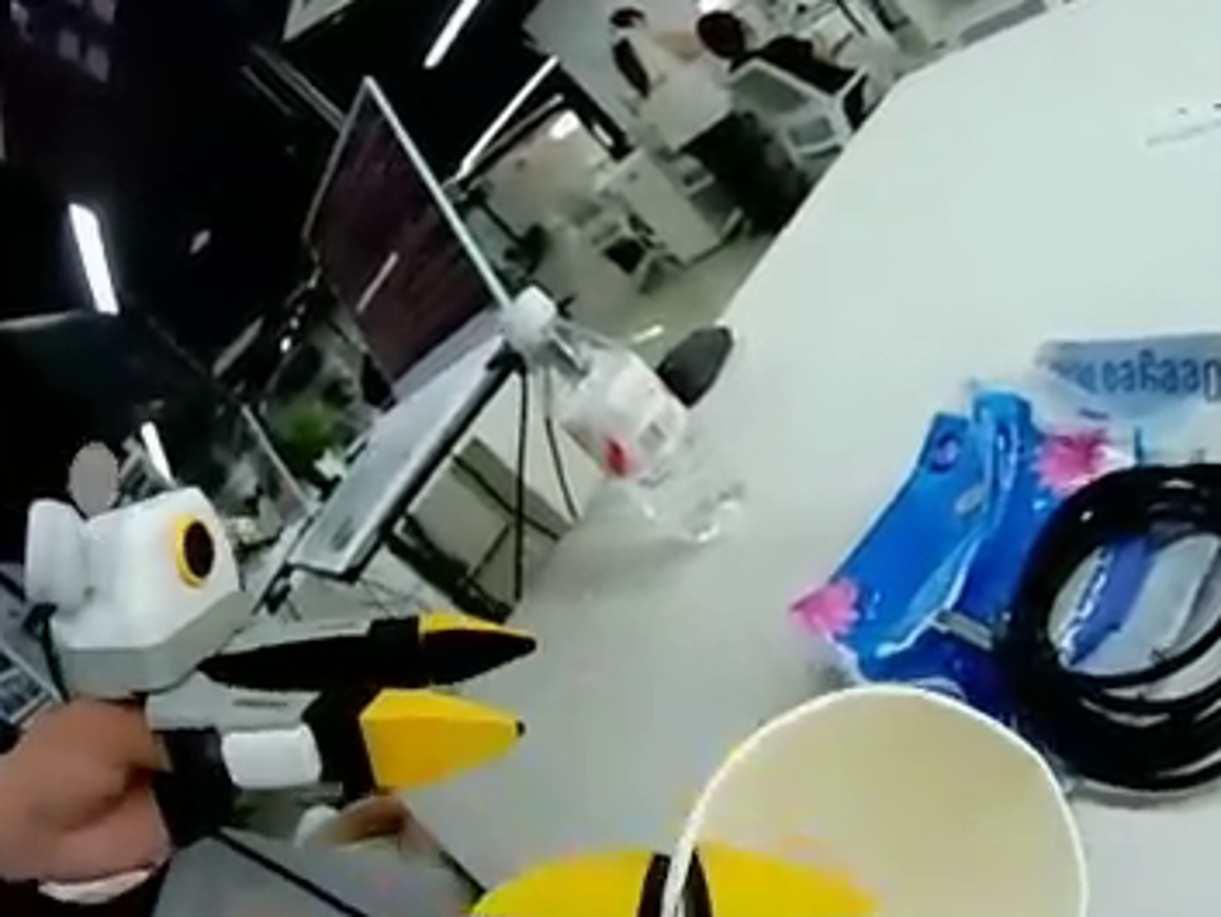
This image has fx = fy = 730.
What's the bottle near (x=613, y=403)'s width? 6 centimeters
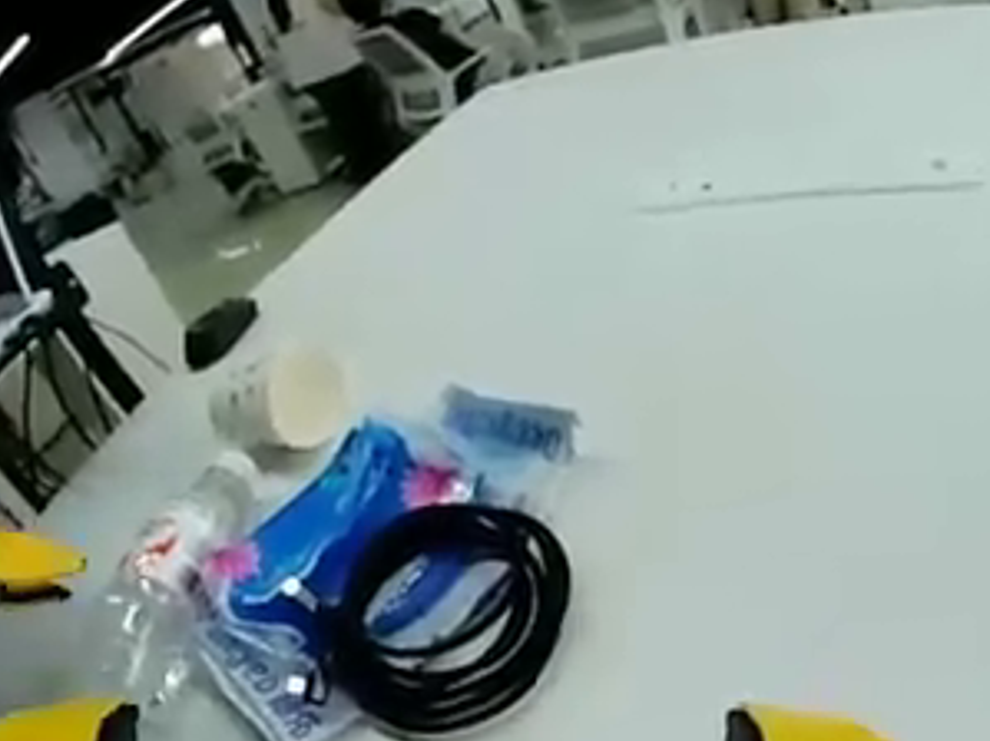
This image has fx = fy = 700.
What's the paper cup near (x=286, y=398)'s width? 6 centimeters
